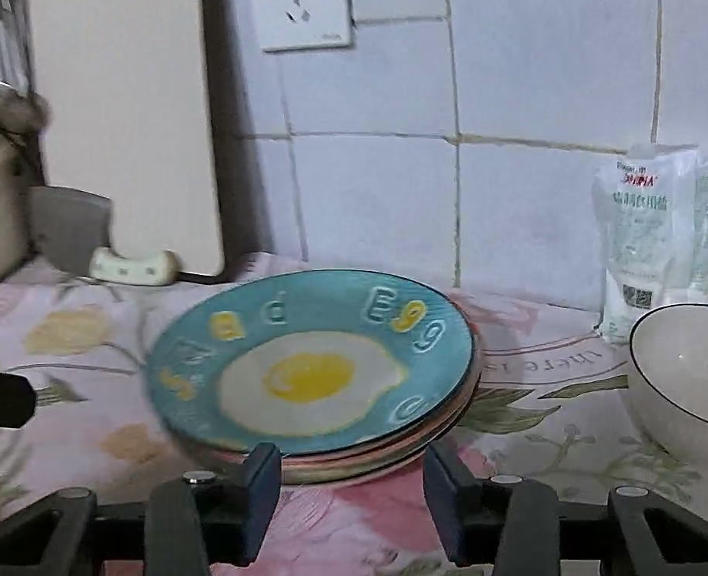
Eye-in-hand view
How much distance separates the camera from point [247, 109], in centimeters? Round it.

Roughly 50 centimeters

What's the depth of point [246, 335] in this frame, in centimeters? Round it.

Roughly 40 centimeters

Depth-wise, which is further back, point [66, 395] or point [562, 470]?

Point [66, 395]

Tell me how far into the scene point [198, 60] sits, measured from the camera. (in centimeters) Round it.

Roughly 45 centimeters

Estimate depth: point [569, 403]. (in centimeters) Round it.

Roughly 35 centimeters

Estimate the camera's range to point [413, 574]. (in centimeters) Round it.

Roughly 25 centimeters

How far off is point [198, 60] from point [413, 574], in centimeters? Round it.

Roughly 42 centimeters

